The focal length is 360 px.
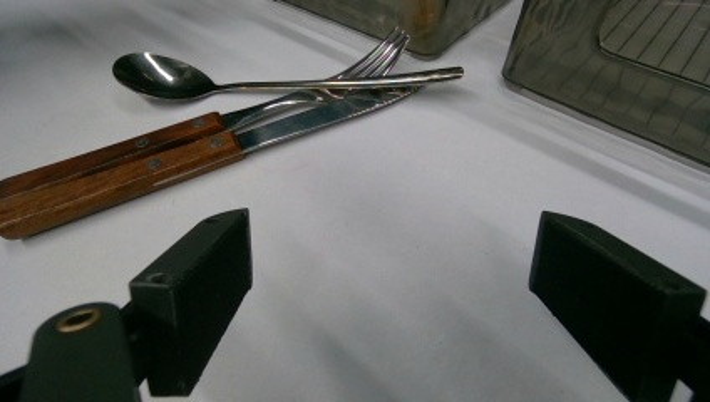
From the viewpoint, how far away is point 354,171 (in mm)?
161

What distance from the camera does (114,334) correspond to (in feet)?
0.178

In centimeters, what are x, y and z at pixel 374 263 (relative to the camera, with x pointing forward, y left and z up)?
(13.3, -0.7, -2.2)

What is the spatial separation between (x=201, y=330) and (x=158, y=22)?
0.268m

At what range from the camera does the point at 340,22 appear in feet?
0.759

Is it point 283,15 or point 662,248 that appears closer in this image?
point 662,248

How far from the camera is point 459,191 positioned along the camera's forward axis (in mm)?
151

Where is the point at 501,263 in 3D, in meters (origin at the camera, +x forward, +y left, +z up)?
(0.130, -0.053, -0.022)

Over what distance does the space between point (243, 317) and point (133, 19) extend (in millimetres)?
252

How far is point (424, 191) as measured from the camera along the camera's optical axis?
152 millimetres

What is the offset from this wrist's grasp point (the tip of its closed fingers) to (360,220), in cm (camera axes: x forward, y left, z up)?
(3.3, 0.6, 0.1)

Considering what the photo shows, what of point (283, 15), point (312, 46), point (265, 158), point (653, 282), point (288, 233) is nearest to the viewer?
point (653, 282)

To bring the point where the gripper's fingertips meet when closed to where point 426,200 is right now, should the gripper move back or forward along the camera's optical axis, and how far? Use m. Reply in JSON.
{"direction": "forward", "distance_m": 0.037}

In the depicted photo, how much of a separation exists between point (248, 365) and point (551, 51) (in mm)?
177

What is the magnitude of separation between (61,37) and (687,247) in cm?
37.0

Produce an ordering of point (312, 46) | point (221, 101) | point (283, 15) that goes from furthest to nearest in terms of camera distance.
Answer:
1. point (283, 15)
2. point (312, 46)
3. point (221, 101)

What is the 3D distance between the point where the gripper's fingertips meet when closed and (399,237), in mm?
29

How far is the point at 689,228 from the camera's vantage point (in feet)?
0.442

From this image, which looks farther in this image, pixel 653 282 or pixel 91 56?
pixel 91 56

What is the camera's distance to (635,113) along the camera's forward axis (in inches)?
6.09

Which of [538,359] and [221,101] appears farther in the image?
[221,101]

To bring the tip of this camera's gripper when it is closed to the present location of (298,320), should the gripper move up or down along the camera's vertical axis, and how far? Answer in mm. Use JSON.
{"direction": "down", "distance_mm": 32}

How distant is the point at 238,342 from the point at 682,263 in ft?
0.509

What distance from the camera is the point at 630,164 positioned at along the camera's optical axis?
0.154 metres

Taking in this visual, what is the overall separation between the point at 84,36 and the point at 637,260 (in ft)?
1.076

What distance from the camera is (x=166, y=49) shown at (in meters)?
0.233

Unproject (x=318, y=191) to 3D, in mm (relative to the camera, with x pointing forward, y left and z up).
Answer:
(155, 15, 5)
